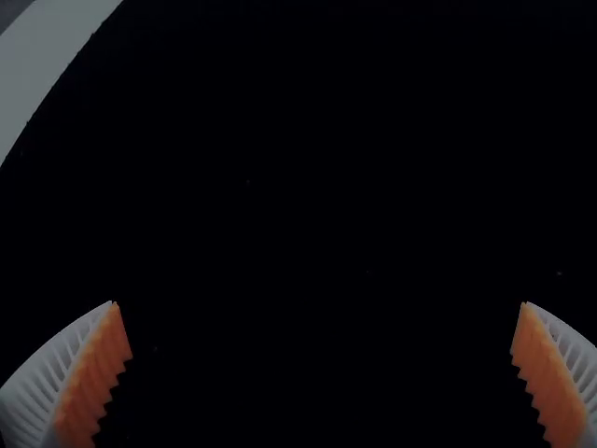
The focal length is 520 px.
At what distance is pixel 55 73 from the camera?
1.188 feet

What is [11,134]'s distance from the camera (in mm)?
311

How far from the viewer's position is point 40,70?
37.2 centimetres

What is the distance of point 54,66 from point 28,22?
185 mm

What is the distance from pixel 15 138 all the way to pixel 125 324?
0.693ft

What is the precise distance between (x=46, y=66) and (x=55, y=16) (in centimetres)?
14.0

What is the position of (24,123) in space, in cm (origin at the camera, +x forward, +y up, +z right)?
(31.8, 8.3, -22.9)

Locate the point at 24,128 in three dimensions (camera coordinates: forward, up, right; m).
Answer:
(0.294, 0.073, -0.211)

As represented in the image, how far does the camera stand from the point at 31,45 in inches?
16.36

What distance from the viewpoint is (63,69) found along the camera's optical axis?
1.194 feet

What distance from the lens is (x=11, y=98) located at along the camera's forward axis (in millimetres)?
348

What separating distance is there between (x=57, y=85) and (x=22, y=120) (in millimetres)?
39

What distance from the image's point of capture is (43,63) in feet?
1.25

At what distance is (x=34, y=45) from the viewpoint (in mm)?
413

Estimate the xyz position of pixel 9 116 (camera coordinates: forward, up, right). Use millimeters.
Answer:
(329, 95, -256)

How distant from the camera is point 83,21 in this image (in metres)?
0.43

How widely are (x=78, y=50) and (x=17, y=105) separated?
0.08 metres
